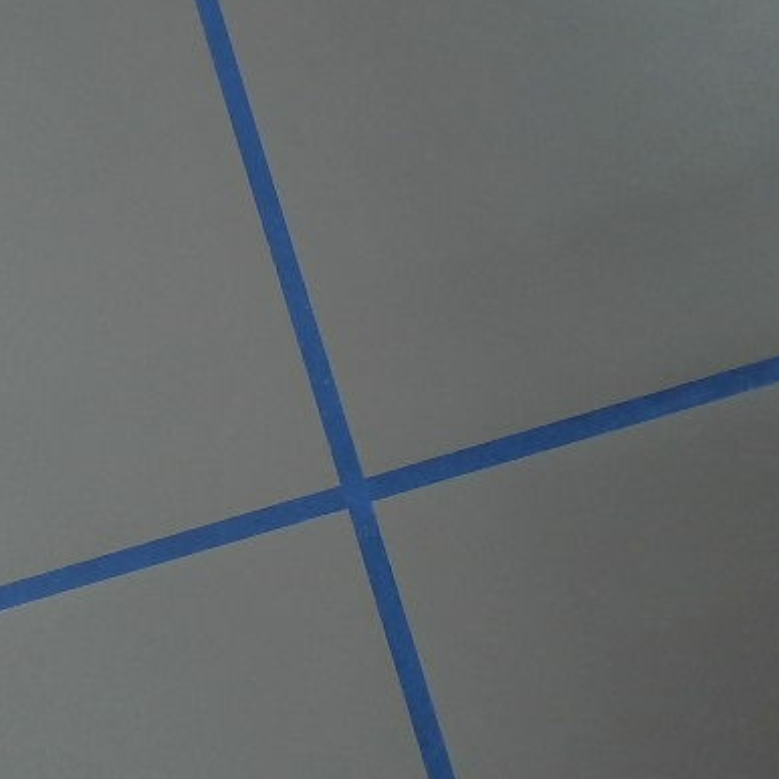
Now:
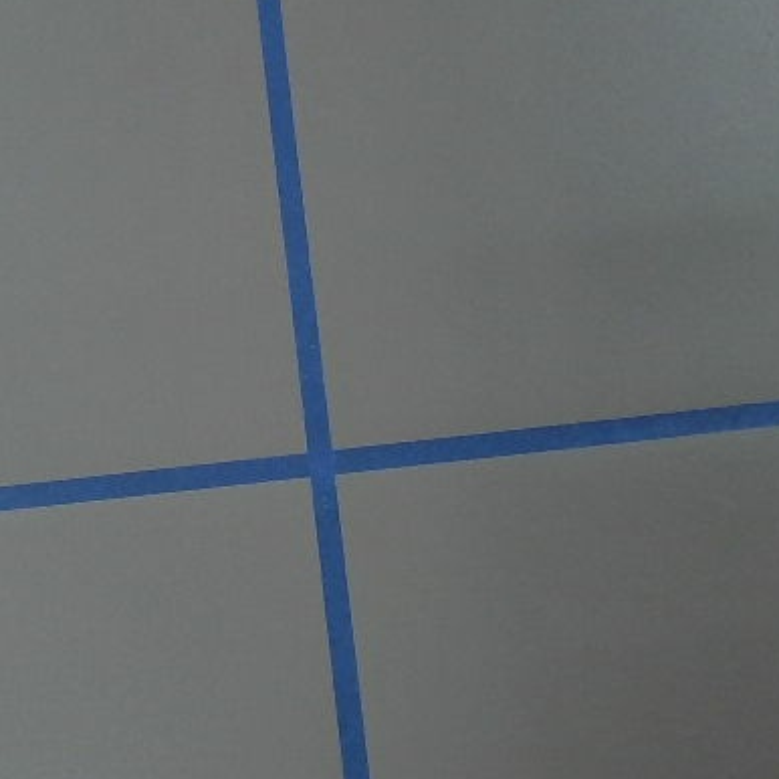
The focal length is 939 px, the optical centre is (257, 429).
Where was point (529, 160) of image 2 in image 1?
[505, 160]
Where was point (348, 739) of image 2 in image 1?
[431, 759]
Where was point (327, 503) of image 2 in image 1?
[368, 531]
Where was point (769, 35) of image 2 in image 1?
out of view
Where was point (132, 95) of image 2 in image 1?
[111, 174]
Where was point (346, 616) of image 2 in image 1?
[407, 638]
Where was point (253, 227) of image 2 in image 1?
[248, 277]
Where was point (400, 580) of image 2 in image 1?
[454, 593]
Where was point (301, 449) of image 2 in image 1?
[334, 483]
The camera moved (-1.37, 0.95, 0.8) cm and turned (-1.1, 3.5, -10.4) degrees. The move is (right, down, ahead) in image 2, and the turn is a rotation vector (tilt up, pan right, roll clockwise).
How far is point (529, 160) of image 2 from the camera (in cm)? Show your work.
Match in image 1: (505, 160)
Lens distortion: small
With the camera's turn undone = (505, 160) rotated by (1.1, -3.5, 10.4) degrees = (491, 188)
Parallax in x = 491 - 529 = -38 px
Pixels from centre = 491 - 257 = 234 px
Depth = (focal length * move right - pixels from centre * move ahead) / parallax = (939 * (-1.37) - 234 * 0.8) / (-38) = (-1286.43 - 187.2) / (-38) = -1473.63 / (-38) = 38.8 cm
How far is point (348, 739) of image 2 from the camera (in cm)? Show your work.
Match in image 1: (431, 759)
Lens distortion: small
With the camera's turn undone = (431, 759) rotated by (1.1, -3.5, 10.4) degrees = (312, 757)
Parallax in x = 312 - 348 = -36 px
Pixels from centre = 312 - 257 = 55 px
Depth = (focal length * move right - pixels from centre * move ahead) / parallax = (939 * (-1.37) - 55 * 0.8) / (-36) = (-1286.43 - 44) / (-36) = -1330.43 / (-36) = 37.0 cm
